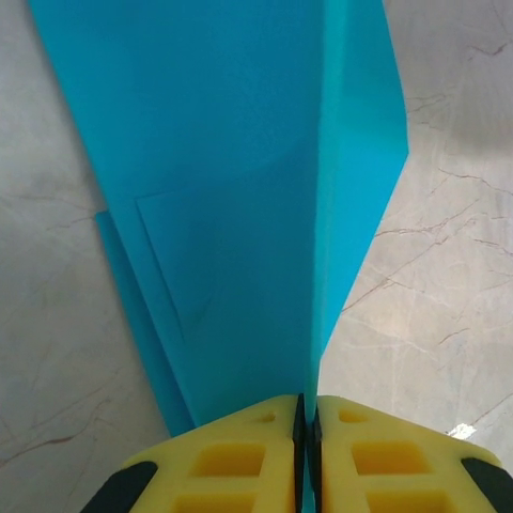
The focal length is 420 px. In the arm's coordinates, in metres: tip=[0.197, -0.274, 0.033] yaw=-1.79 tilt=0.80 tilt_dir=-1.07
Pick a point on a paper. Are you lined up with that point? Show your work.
Paper: at (235, 193)
Where the gripper would land, going straight down: (271, 401)
Offset right in the image ~ -0.010 m
Offset up in the image ~ 0.051 m
Image right, in the arm's axes = (cos(yaw), sin(yaw)) = (cos(-1.79), sin(-1.79)) = (-0.217, -0.976)
Image up, in the arm's axes = (-sin(yaw), cos(yaw)) = (0.976, -0.217)
Move = offset right * image right + offset up * image up = -0.010 * (-0.217, -0.976) + 0.051 * (0.976, -0.217) = (0.052, -0.001) m
Goal = tip + move = (0.197, -0.274) + (0.052, -0.001) = (0.249, -0.275) m
Length of the move = sqrt(0.052**2 + (-0.001)**2) = 0.052 m
Lined up (within 0.02 m)? 0.052 >= 0.02, so no
